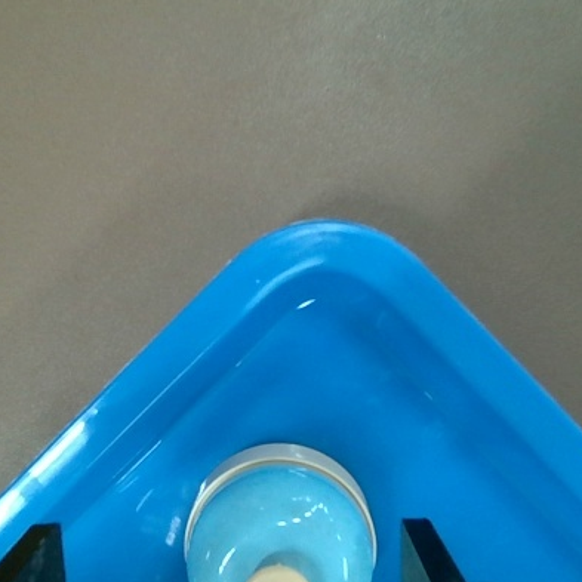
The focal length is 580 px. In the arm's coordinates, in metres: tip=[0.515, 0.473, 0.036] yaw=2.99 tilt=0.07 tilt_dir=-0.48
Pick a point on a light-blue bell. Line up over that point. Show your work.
Light-blue bell: at (282, 530)
Going straight down, the gripper lands at: (233, 526)
Offset right in the picture ≈ 0.014 m
Offset up in the picture ≈ -0.001 m
Picture right, in the arm's axes = (cos(yaw), sin(yaw)) = (cos(2.99), sin(2.99)) = (-0.989, 0.151)
Picture up, in the arm's axes = (-sin(yaw), cos(yaw)) = (-0.151, -0.989)
Move = offset right × picture right + offset up × picture up = 0.014 × (-0.989, 0.151) + (-0.001) × (-0.151, -0.989) = (-0.014, 0.003) m
Goal = tip + move = (0.515, 0.473) + (-0.014, 0.003) = (0.501, 0.476) m
Distance to move = √((-0.014)² + 0.003²) = 0.014 m
Lined up before the move (within 0.02 m)? 0.014 < 0.02, so yes
